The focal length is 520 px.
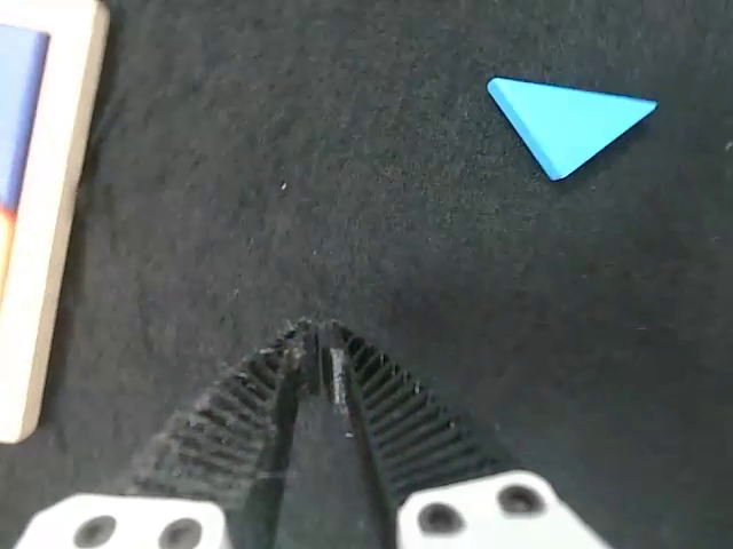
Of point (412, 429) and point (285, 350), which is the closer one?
point (412, 429)

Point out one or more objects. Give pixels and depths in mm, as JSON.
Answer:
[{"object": "light blue triangle", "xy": [572, 118], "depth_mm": 147}]

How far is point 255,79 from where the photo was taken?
0.150 metres

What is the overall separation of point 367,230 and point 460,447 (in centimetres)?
7.8

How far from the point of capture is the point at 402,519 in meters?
0.075

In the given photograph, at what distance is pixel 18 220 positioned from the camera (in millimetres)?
146

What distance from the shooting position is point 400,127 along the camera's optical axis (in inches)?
6.00

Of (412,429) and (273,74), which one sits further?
(273,74)

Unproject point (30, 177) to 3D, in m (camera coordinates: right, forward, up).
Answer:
(-0.092, 0.145, 0.025)

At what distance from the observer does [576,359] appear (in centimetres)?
16.0

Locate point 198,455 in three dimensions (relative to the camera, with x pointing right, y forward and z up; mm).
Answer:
(-27, 88, -32)

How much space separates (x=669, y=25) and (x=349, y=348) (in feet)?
0.437

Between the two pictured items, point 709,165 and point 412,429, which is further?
point 709,165

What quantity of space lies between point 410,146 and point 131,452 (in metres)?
0.124

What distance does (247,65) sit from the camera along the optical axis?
15.0 cm

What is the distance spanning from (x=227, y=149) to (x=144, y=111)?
2.5 cm

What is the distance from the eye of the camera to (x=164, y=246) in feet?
0.502

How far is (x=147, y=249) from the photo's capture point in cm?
15.3
